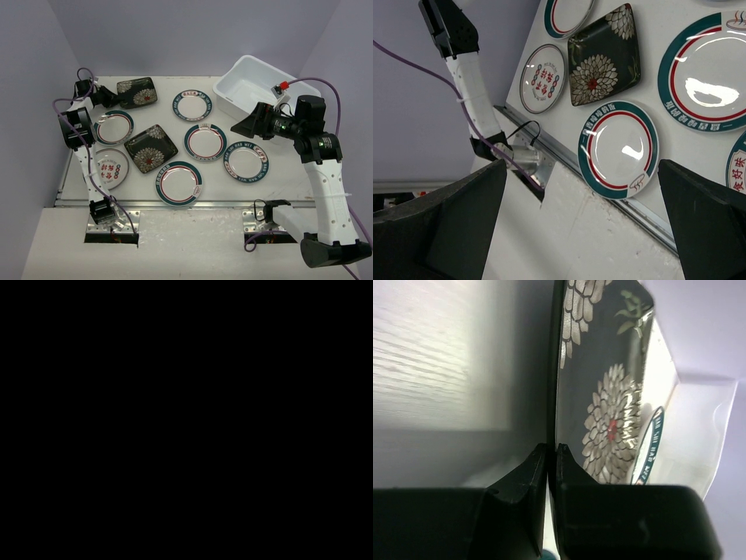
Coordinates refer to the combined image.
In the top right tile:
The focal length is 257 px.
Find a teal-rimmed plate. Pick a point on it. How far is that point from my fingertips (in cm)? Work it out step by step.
Where the fingertips would meet: at (581, 165), depth ≈ 14.9 cm
Teal-rimmed plate: at (620, 149), depth ≈ 53.1 cm
Forward = object depth − fingertip depth = 53.1 − 14.9 = 38.2 cm
Right of the fingertips ≈ 7.6 cm
Down from the fingertips ≈ 2.6 cm
Total distance = √(forward² + right² + down²) = √(38.2² + 7.6² + 2.6²) = 39.0 cm
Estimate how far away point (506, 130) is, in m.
0.823
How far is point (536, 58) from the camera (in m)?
0.764
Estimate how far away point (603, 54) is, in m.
0.586
